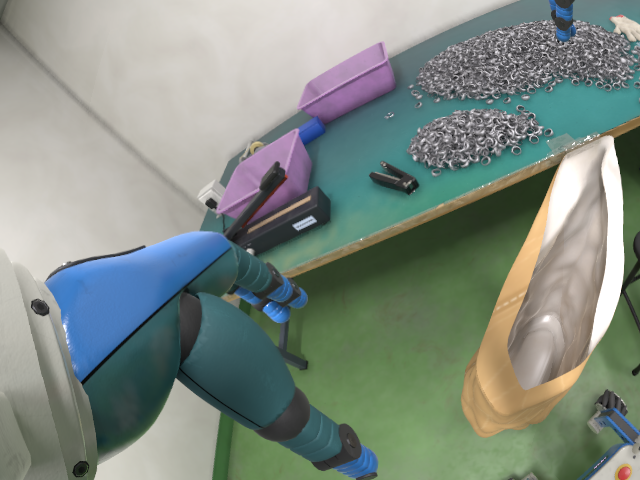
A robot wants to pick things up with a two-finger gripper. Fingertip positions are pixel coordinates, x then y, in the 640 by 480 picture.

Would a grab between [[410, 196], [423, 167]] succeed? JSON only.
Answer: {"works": false, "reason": "off_balance"}

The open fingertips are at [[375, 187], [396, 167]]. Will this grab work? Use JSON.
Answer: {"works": true}

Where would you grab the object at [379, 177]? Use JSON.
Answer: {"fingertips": [[384, 192], [406, 170]]}

